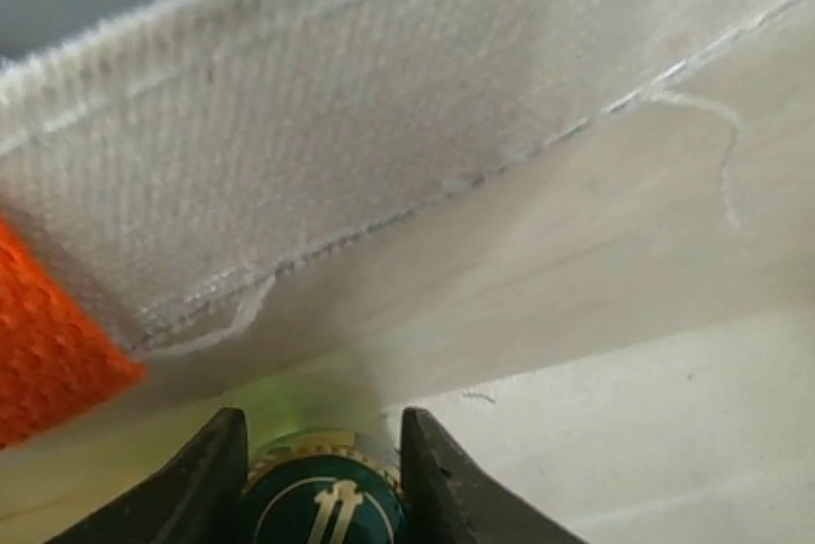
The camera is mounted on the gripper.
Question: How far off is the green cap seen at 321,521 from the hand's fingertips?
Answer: About 0.032 meters.

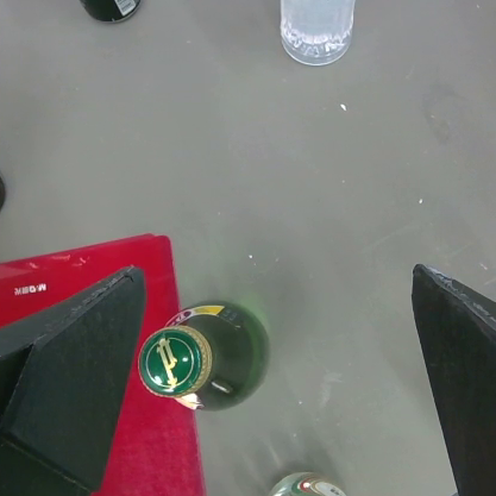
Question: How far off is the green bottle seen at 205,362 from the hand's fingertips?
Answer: About 0.058 meters.

